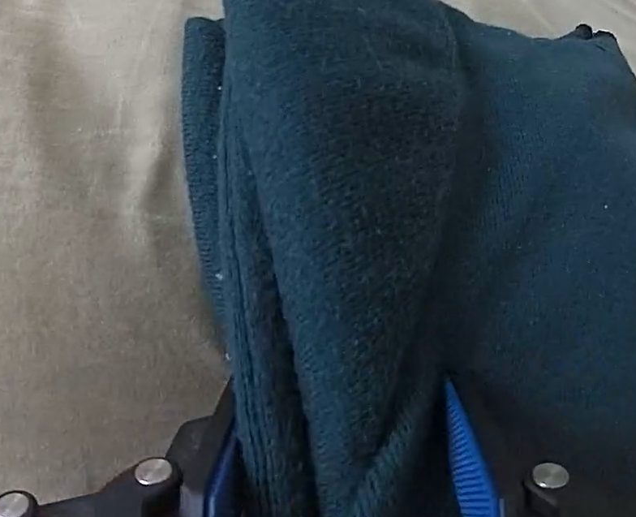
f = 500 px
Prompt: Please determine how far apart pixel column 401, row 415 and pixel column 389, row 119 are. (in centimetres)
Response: ~6.7 cm.

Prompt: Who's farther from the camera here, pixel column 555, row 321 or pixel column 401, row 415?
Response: Pixel column 555, row 321.

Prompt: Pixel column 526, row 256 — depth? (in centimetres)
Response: ~13.7 cm.

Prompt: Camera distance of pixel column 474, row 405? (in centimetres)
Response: ~9.8 cm.

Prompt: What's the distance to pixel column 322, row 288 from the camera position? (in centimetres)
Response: ~9.8 cm.

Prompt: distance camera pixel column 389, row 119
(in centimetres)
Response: ~11.3 cm.

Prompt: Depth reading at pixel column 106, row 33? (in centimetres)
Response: ~12.5 cm.

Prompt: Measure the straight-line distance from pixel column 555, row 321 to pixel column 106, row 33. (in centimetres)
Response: ~15.5 cm.

